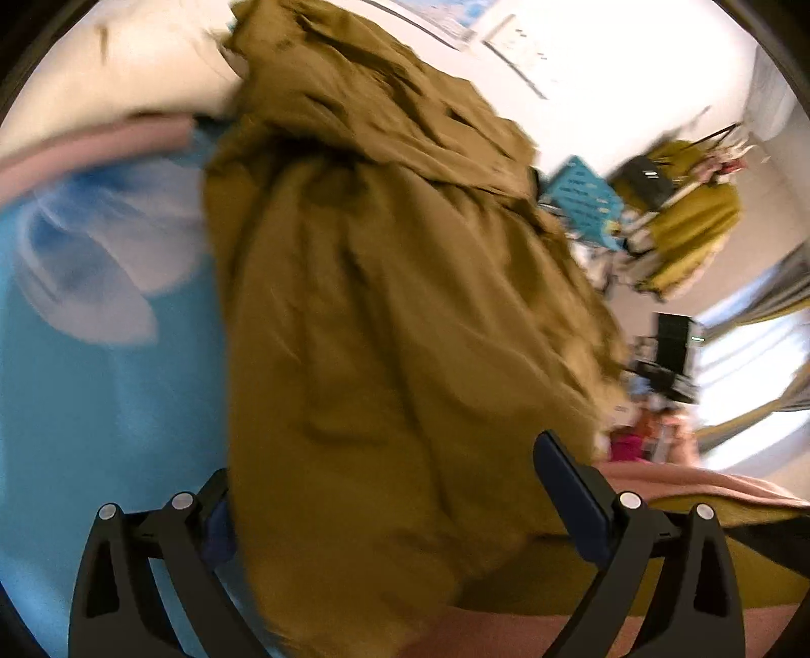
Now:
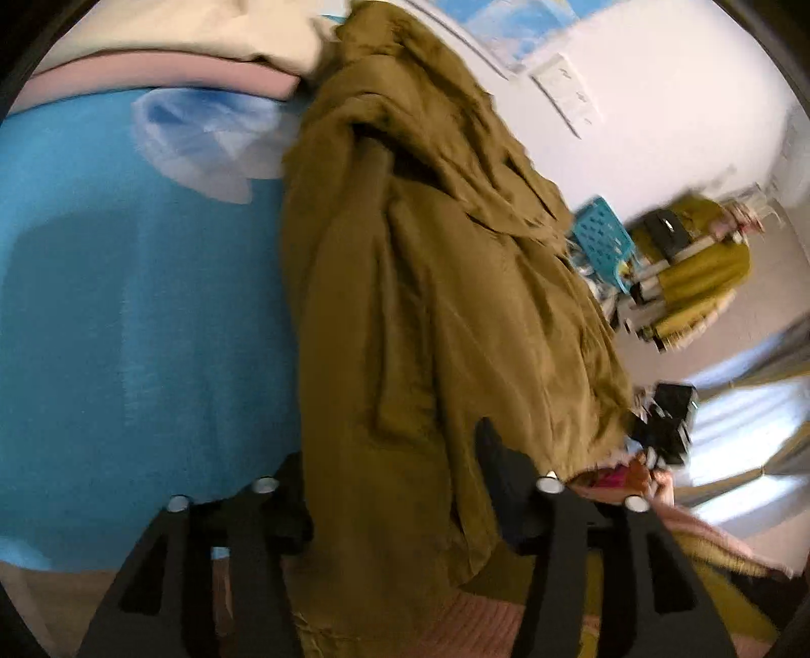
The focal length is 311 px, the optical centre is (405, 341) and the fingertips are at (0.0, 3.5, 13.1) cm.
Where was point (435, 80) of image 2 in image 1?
[350, 54]
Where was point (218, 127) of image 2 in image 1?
[103, 221]
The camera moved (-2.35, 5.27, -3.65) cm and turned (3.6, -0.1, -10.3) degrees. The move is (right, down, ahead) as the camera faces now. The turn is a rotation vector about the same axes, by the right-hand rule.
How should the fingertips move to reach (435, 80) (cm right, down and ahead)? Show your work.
Match in image 1: (350, 54)
Lens distortion: too large to triangulate
Depth ≈ 19.4 cm
Right of the camera ≈ 2.6 cm
Down from the camera ≈ -22.3 cm
Offset = (right, down, depth) - fingertips = (2.6, -22.3, 19.4) - (0.0, 3.5, 13.1) = (2.6, -25.8, 6.3) cm
Would the fingertips close on that exact spot? no
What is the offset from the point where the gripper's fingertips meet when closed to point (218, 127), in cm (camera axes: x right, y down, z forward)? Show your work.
Match in image 1: (103, 221)
Lens distortion: too large to triangulate
Depth ≈ 13.1 cm
Right of the camera ≈ -11.5 cm
Down from the camera ≈ -13.2 cm
Offset = (right, down, depth) - fingertips = (-11.5, -13.2, 13.1) - (0.0, 3.5, 13.1) = (-11.5, -16.7, 0.0) cm
Would the fingertips close on that exact spot? no
